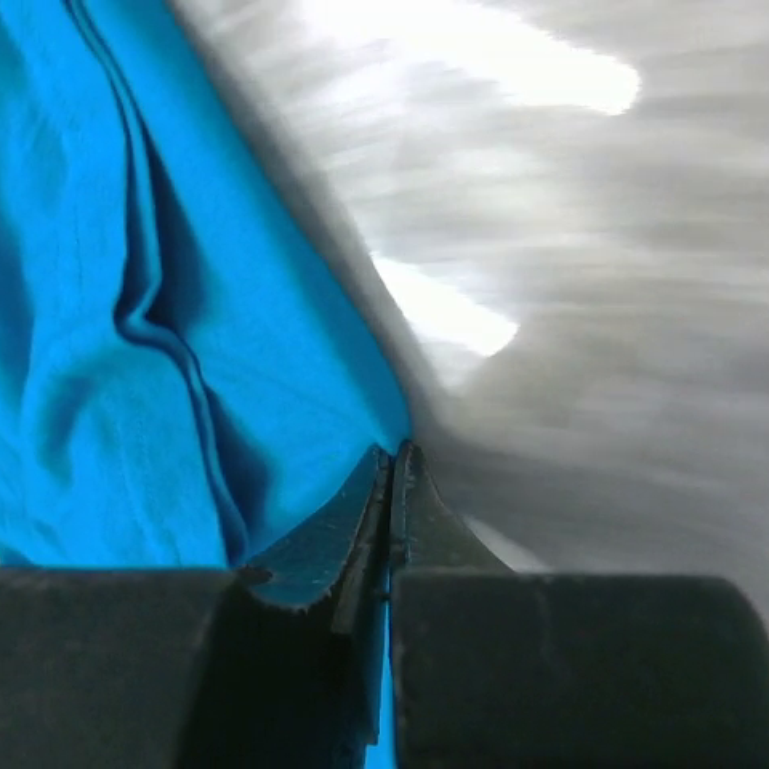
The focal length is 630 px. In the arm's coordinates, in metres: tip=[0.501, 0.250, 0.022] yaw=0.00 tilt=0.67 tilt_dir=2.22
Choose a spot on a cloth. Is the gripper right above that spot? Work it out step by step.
Cloth: pixel (140, 380)
Going straight down, the gripper lands at: (395, 459)
Offset right in the image ≈ -0.076 m
Offset up in the image ≈ 0.009 m
Image right, in the arm's axes = (cos(yaw), sin(yaw)) = (cos(0.00), sin(0.00)) = (1.000, 0.000)
Image up, in the arm's axes = (-sin(yaw), cos(yaw)) = (0.000, 1.000)
Move = offset right × image right + offset up × image up = -0.076 × (1.000, 0.000) + 0.009 × (0.000, 1.000) = (-0.076, 0.009) m
Target = tip + move = (0.501, 0.250) + (-0.076, 0.009) = (0.425, 0.259) m
Distance to move = √((-0.076)² + 0.009²) = 0.077 m
Lined up (within 0.02 m)? 0.077 ≥ 0.02, so no
